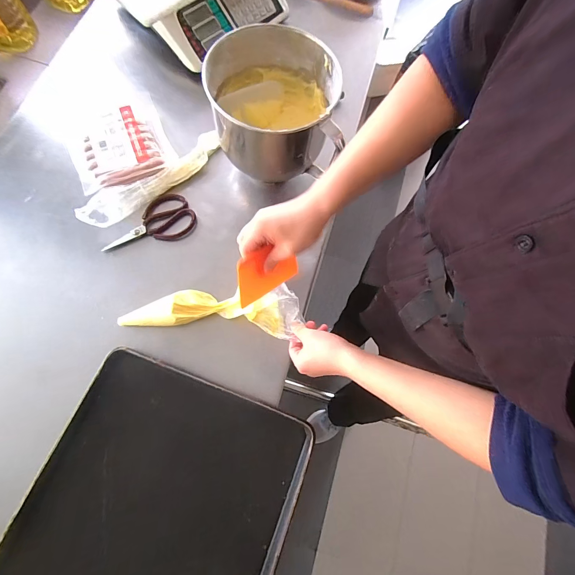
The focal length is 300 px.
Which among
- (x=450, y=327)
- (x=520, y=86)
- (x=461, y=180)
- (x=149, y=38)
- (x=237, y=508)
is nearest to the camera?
(x=520, y=86)

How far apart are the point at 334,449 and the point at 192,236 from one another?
1.090 metres

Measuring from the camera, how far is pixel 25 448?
51.4cm

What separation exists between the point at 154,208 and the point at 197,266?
0.154 m

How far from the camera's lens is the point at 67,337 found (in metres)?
0.580

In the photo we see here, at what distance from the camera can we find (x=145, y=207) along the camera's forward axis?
25.09 inches

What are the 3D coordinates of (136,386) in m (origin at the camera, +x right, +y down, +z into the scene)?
(-0.282, 0.185, 0.567)

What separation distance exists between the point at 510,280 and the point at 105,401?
63.0 cm

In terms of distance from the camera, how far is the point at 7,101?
174.3cm

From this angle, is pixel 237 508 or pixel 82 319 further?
pixel 82 319

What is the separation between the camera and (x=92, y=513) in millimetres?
499

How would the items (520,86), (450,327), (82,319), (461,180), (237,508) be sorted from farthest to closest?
(82,319) → (237,508) → (450,327) → (461,180) → (520,86)

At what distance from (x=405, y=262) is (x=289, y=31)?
47.0 centimetres

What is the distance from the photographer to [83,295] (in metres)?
0.589

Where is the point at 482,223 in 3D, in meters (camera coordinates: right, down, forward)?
(0.147, -0.048, 0.228)

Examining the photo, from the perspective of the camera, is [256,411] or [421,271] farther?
[256,411]

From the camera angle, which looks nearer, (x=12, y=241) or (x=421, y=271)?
(x=421, y=271)

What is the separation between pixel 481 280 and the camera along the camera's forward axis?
229 millimetres

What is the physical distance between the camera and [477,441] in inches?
13.41

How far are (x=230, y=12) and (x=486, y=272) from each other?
0.936 meters

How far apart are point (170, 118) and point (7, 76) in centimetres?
181.1

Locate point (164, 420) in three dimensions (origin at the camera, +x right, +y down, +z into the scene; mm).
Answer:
(-227, 246, 560)

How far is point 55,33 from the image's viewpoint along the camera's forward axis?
6.489ft
